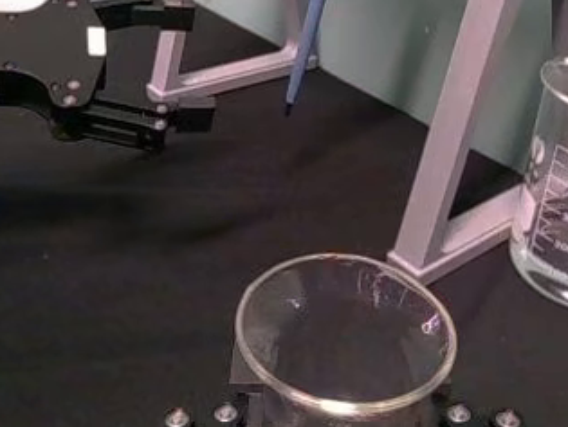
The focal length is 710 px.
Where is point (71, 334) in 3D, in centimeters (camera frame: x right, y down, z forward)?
(-10.4, 5.8, 35.9)

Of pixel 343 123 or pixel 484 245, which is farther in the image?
pixel 343 123

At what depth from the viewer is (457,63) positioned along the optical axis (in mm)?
355

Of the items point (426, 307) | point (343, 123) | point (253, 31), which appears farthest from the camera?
point (253, 31)

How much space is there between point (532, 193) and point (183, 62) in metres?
0.39

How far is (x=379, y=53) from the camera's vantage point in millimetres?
593

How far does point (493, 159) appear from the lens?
0.53 metres

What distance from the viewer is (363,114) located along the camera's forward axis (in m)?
0.58

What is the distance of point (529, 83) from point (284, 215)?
19.6cm

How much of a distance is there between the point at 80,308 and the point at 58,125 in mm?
98

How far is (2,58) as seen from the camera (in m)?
0.33

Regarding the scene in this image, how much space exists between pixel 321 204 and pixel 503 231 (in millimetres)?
116

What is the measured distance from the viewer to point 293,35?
0.65 meters

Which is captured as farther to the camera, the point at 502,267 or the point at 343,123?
the point at 343,123

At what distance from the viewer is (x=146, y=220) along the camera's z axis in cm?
44.2

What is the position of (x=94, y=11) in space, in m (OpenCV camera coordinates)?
(-0.098, -0.104, 0.359)

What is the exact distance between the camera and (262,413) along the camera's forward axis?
14.6 centimetres

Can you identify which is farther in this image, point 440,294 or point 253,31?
point 253,31

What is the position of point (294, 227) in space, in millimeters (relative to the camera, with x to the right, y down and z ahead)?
(7, 8, 443)

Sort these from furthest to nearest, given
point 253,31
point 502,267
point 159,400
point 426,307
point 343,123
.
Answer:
point 253,31 → point 343,123 → point 502,267 → point 159,400 → point 426,307

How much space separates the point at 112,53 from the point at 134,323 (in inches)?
14.87

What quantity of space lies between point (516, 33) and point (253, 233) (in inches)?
8.93

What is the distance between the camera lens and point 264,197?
0.47m
